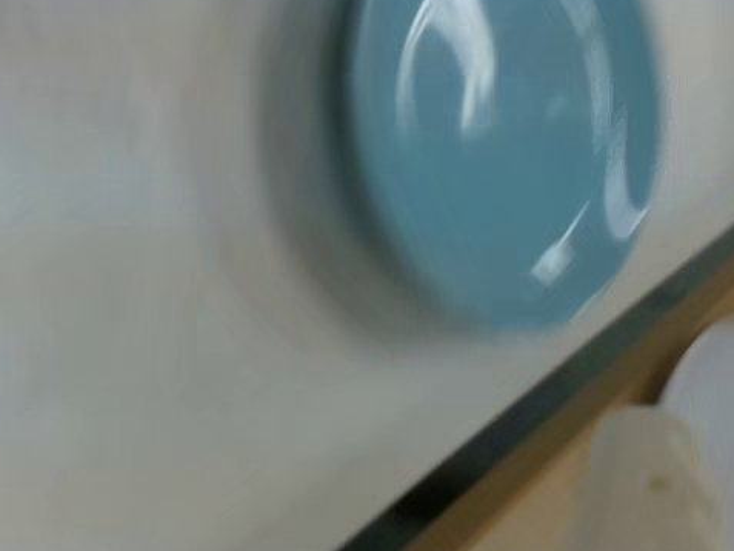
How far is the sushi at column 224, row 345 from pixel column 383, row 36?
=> I can't see the sushi here.
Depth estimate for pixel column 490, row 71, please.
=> 0.336 metres.
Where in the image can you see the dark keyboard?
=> There isn't a dark keyboard in this view.
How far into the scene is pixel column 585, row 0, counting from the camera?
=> 0.360 metres.
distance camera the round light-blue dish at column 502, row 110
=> 0.342 metres.
